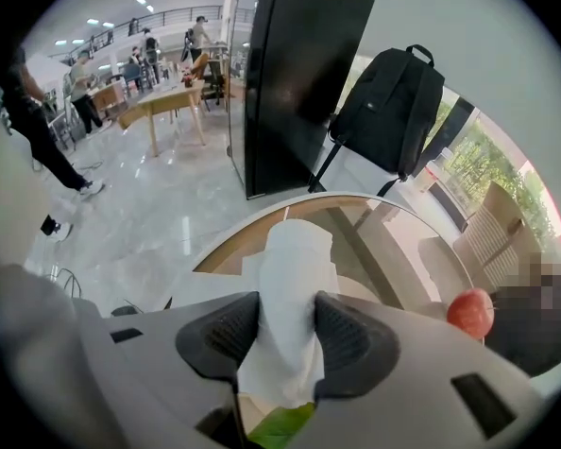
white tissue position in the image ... (291, 261)
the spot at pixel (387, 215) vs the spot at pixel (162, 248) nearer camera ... the spot at pixel (387, 215)
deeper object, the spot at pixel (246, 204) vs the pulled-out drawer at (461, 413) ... not in view
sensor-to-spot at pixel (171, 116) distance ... 54.0 in
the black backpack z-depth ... 13.8 in
